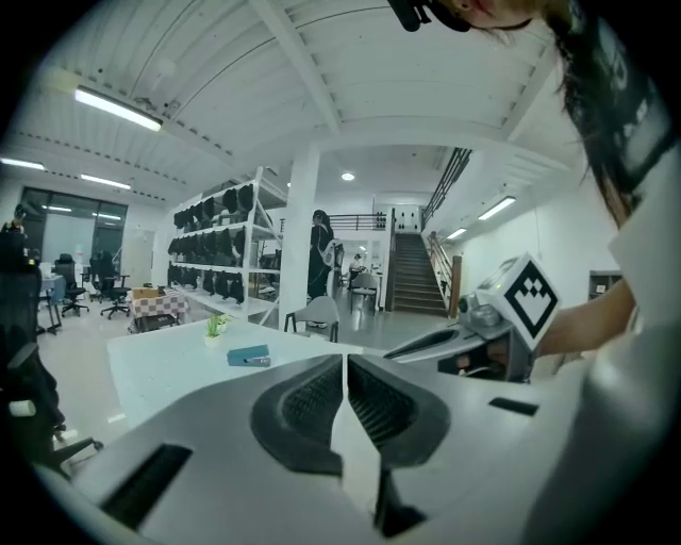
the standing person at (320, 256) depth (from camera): 2.05m
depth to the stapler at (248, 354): 0.41m
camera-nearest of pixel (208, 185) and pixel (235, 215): Pixel (235, 215)
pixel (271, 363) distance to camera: 0.45m
